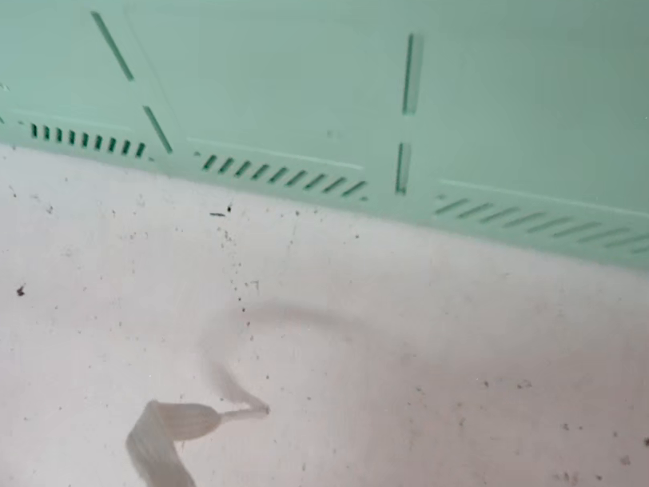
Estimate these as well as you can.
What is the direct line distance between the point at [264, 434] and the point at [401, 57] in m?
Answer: 0.106
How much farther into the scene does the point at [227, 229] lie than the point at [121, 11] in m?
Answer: 0.060
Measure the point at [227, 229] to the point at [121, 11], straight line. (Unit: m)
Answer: 0.080
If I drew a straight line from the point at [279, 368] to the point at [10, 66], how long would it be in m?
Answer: 0.131
